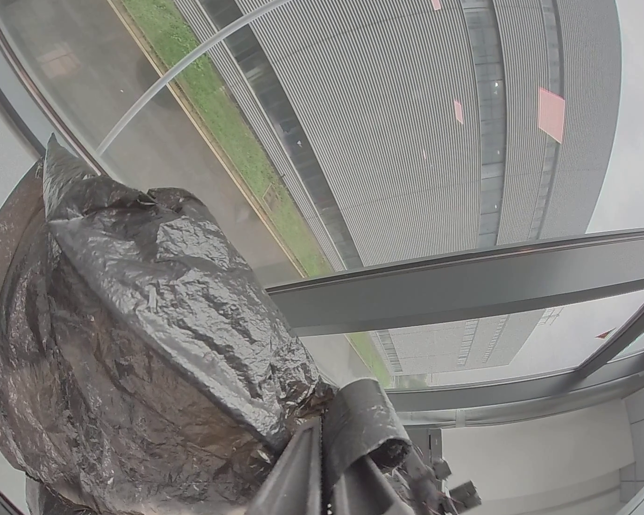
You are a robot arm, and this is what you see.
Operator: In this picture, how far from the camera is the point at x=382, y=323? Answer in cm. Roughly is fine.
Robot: 62
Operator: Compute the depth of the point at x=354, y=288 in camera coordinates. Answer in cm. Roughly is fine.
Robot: 71
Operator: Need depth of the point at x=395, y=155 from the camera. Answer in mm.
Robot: 544
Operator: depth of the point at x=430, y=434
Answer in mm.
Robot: 1485
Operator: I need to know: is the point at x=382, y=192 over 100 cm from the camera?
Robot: no
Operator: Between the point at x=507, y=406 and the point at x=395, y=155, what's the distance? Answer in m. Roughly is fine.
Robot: 2.27
